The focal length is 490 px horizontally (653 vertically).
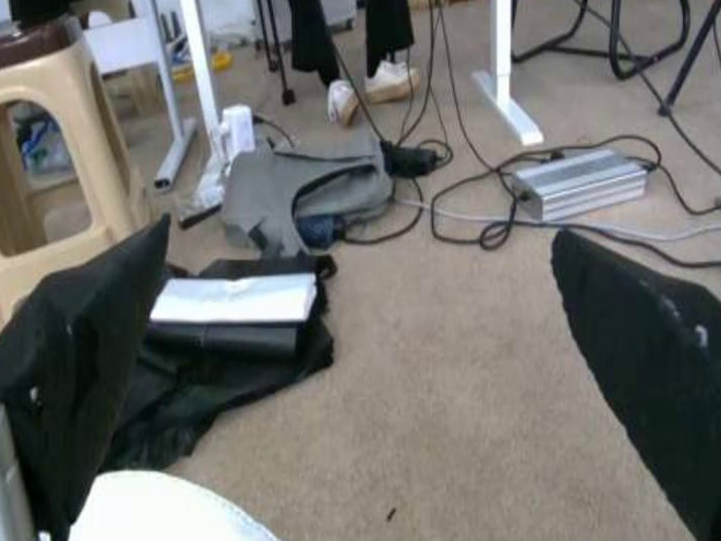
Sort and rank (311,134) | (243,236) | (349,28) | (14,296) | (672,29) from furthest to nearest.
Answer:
(349,28) > (672,29) > (311,134) > (243,236) > (14,296)

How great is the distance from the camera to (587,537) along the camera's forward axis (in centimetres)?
60.7

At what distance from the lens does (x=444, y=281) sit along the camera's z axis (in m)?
1.00

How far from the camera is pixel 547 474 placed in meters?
0.67

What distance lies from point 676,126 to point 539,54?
73.6 cm

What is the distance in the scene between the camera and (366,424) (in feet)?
2.50

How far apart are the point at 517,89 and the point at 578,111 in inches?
10.42

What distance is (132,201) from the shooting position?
1.10 meters

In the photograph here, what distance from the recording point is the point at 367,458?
71.8 cm

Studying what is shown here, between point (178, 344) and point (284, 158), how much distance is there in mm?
560

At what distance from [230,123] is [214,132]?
5.62 inches

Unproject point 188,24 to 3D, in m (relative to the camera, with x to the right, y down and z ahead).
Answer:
(-0.524, -0.563, 1.445)

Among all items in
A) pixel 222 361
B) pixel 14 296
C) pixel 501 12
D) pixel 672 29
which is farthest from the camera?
pixel 672 29

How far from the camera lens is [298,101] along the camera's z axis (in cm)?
201.8

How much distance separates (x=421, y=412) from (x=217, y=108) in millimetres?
1144

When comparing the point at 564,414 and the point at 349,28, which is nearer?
the point at 564,414

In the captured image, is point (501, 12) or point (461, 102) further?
point (461, 102)

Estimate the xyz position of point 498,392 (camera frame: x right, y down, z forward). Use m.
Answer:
(0.212, 0.140, 0.781)

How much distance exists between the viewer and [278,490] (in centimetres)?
69.7

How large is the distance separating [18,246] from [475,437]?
1153 millimetres

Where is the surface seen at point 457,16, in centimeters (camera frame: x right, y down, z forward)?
(53.6, -105.7, 273.3)

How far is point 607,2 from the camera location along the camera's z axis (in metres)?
2.39

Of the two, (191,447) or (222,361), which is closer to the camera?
(191,447)
